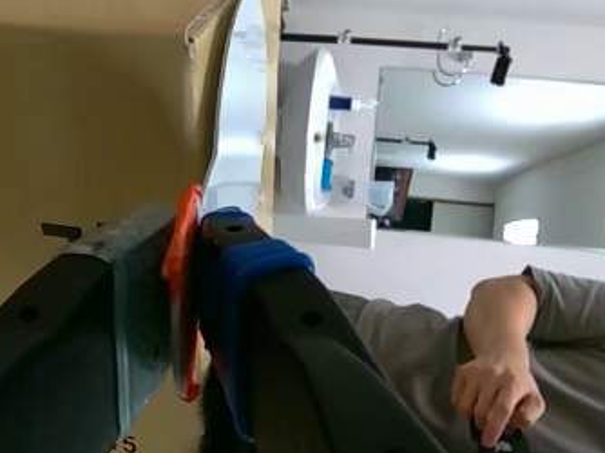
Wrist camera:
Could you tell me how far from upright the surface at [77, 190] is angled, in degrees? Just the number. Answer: 1
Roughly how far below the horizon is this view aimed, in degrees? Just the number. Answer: 4
